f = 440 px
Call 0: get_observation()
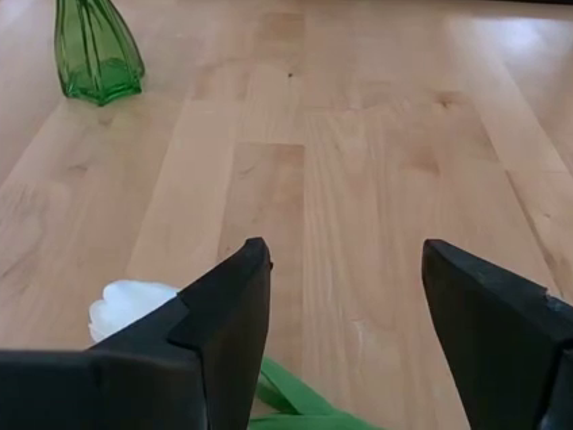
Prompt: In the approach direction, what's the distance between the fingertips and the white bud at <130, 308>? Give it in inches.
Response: ~1.6 inches

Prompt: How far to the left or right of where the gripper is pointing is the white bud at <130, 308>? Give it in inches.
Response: 3.0 inches to the left

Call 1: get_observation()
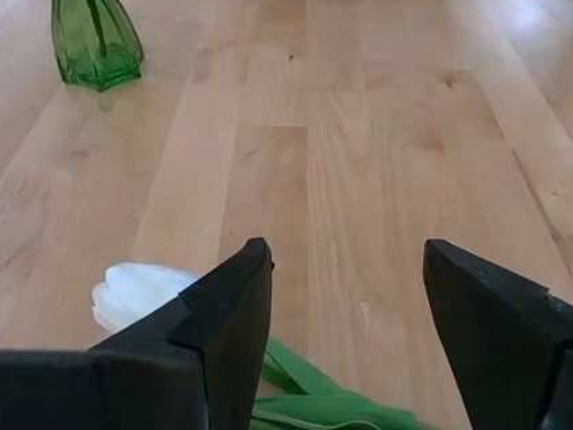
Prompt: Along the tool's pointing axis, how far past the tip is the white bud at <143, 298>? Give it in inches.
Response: ~1.5 inches

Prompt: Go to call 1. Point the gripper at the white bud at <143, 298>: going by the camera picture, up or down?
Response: Down

